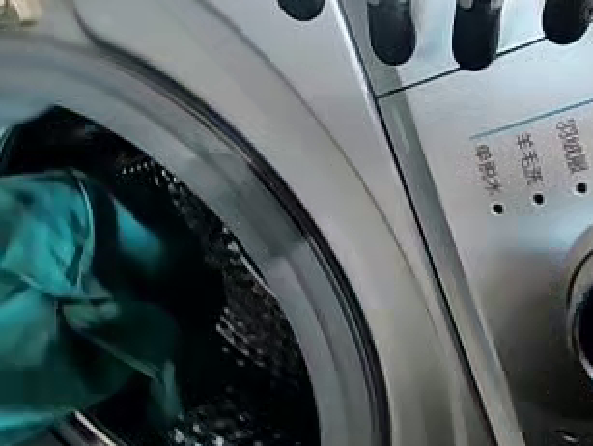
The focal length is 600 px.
[request] Find the depth of the point at [387, 126].
[A] 21.8 cm
[B] 11.1 cm
[C] 5.6 cm
[D] 43.0 cm
[reply] [A]
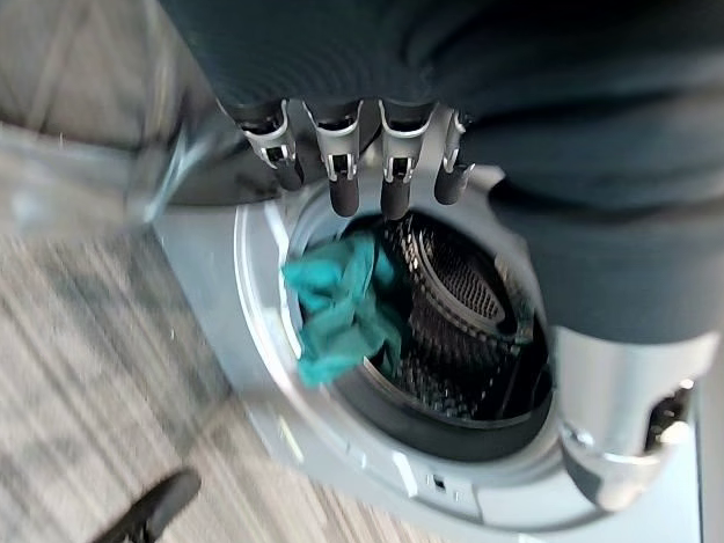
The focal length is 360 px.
[request] Find the depth of the point at [622, 510].
[A] 28.1 cm
[B] 135.3 cm
[C] 61.7 cm
[reply] [A]
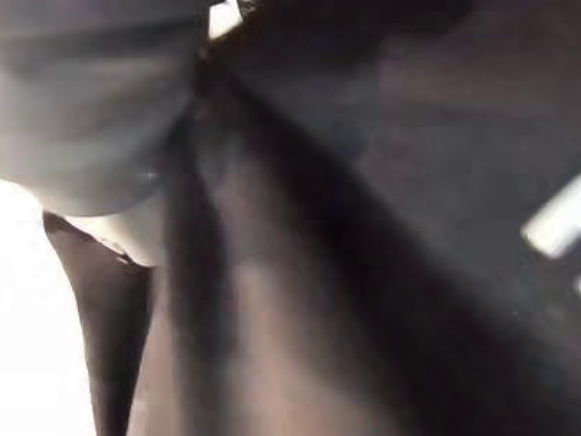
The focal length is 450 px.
[request] Find the depth of the point at [462, 18].
[A] 3.9 cm
[B] 17.0 cm
[C] 8.1 cm
[D] 35.3 cm
[reply] [C]
